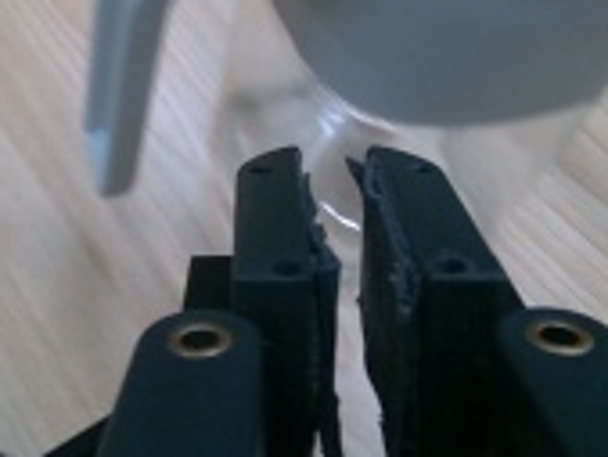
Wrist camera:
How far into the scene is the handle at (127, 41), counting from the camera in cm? 13.8 centimetres or so.
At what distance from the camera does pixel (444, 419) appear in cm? About 8.0 centimetres from the camera.
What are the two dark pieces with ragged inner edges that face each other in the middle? They are the two fingers of a gripper.
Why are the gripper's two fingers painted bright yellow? The gripper's fingers aren't yellow; they're black or very dark.
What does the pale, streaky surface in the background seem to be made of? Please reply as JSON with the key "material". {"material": "wood or a wood-look laminate"}
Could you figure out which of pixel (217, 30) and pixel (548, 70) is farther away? Pixel (217, 30) is further.
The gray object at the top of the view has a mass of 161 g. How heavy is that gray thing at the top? 161 g
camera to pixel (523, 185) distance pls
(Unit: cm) I'd say 23.4 centimetres.
